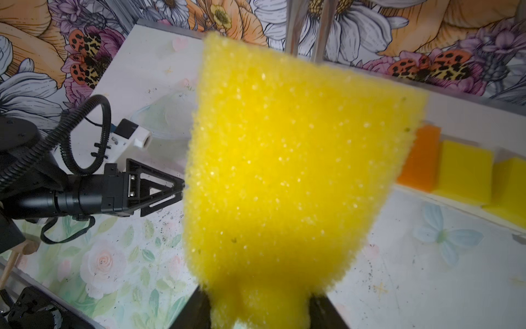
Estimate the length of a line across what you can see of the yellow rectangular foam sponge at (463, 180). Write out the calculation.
Physical size ≈ 8.7 cm
Endpoints: (460, 201), (470, 145)
Apparent size = √((470 - 460)² + (201 - 145)²) = 57 px
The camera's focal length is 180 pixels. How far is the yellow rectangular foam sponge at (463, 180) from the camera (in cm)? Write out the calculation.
Depth = focal length × physical size / apparent size = 180 × 8.7 / 57 = 27.5 cm
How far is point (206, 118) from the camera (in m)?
0.06
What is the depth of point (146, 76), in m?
0.52
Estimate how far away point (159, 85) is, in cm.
50.7
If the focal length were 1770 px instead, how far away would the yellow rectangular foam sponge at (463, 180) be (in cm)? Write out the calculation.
Depth = focal length × physical size / apparent size = 1770 × 8.7 / 57 = 270.2 cm
